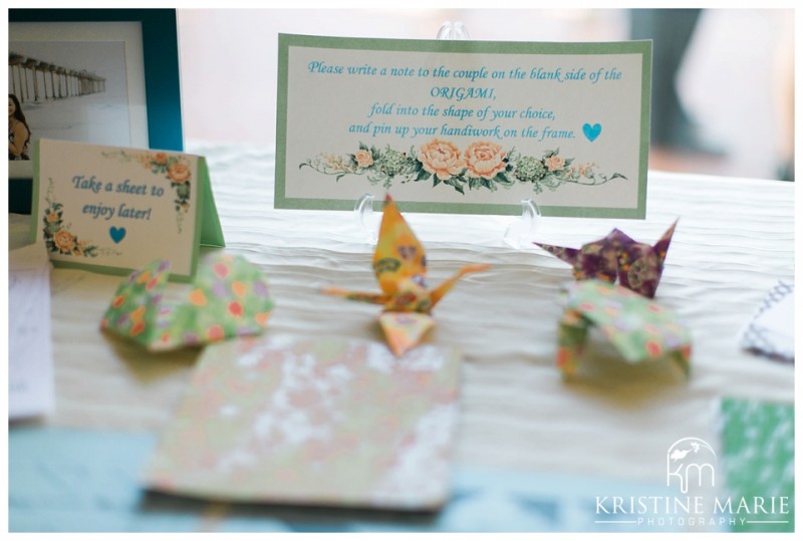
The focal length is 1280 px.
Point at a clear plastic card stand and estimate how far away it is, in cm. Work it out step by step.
Location: (511, 232)
Edges: (441, 25), (515, 248)
Span in the image = sqrt((515 - 441)**2 + (248 - 25)**2) = 235 px
True span ~ 13.7 cm
Depth = focal length * true span / span in the image = 1280 * 13.7 / 235 = 74.6 cm
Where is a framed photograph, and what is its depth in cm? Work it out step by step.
Location: (90, 83)
Edges: (10, 117), (177, 45)
Span in the image = sqrt((177 - 10)**2 + (117 - 45)**2) = 182 px
True span ~ 10.9 cm
Depth = focal length * true span / span in the image = 1280 * 10.9 / 182 = 76.7 cm
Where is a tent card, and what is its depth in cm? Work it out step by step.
Location: (465, 124)
Edges: (278, 118), (648, 127)
Span in the image = sqrt((648 - 278)**2 + (127 - 118)**2) = 370 px
True span ~ 21.1 cm
Depth = focal length * true span / span in the image = 1280 * 21.1 / 370 = 73.0 cm
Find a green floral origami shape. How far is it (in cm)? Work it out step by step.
Location: (201, 308)
Edges: (102, 318), (267, 294)
Span in the image = sqrt((267 - 102)**2 + (318 - 294)**2) = 167 px
True span ~ 8.2 cm
Depth = focal length * true span / span in the image = 1280 * 8.2 / 167 = 62.9 cm
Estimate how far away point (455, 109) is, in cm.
73.4
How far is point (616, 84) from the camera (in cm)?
72.2
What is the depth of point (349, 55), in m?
0.730
